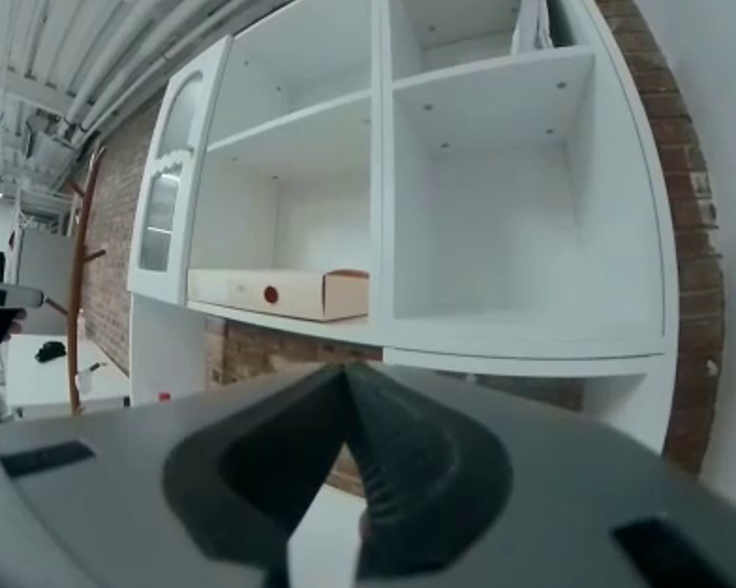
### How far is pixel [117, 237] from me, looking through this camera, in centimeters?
About 139.1 centimeters

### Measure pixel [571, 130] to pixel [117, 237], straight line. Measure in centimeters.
About 218.9 centimeters

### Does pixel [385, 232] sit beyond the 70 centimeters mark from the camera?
No

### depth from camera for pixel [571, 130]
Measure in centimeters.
About 35.3 centimeters

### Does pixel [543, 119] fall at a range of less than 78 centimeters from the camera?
Yes

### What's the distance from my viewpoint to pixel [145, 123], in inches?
About 52.6 inches

